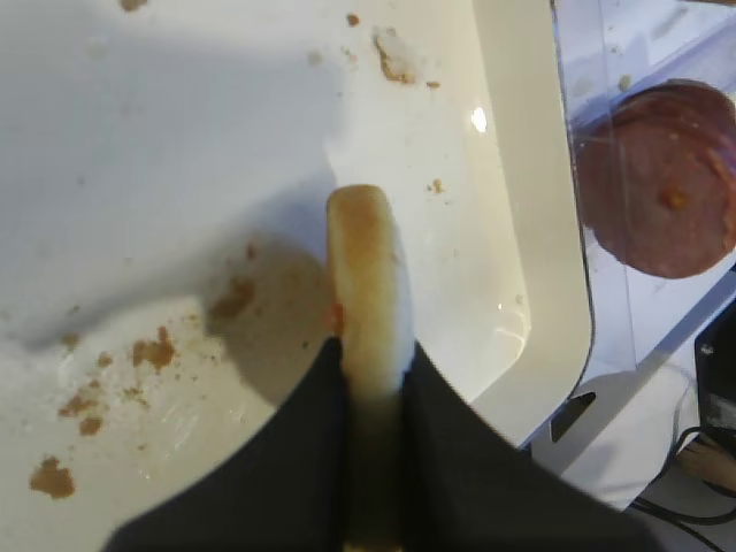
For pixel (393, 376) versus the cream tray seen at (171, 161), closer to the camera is pixel (393, 376).
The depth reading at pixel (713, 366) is 428mm.
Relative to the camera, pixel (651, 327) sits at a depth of 322mm.
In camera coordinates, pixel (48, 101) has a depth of 124mm.
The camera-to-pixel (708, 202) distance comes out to 192mm.
